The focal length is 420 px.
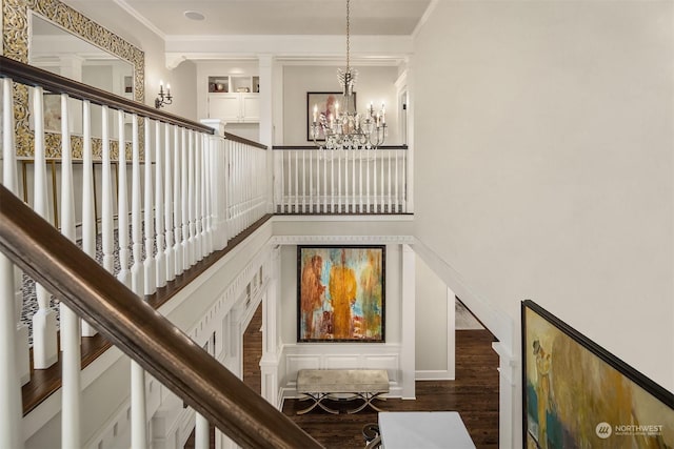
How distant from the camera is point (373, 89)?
282 inches

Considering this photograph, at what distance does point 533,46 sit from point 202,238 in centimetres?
214

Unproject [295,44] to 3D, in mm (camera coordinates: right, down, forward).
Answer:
(-550, -2382, 5609)

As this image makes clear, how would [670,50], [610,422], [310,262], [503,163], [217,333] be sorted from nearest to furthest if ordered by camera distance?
1. [670,50]
2. [610,422]
3. [503,163]
4. [217,333]
5. [310,262]

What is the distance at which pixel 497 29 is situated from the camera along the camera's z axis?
2.59 metres

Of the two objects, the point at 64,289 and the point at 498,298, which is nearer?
the point at 64,289

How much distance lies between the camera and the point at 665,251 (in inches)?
51.1

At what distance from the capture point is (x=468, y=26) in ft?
10.4

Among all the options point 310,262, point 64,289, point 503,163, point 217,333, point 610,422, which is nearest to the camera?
point 64,289

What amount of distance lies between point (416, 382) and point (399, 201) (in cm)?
336

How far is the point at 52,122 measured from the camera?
3.24m

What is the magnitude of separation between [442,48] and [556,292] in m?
2.83

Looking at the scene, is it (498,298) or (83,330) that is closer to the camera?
(83,330)

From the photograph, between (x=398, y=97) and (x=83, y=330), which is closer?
(x=83, y=330)

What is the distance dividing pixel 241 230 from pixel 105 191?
2.39m

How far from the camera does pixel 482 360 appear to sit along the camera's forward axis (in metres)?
8.05

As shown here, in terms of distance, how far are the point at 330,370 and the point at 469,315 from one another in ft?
16.2

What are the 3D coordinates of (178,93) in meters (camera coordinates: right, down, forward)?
(-2.44, -2.03, 6.53)

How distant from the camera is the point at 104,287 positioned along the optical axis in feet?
2.32

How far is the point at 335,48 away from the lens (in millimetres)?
5605

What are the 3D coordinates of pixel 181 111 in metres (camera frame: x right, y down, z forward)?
(-2.45, -1.78, 6.69)

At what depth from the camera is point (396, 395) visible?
6887 millimetres

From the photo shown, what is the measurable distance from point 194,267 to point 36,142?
133cm
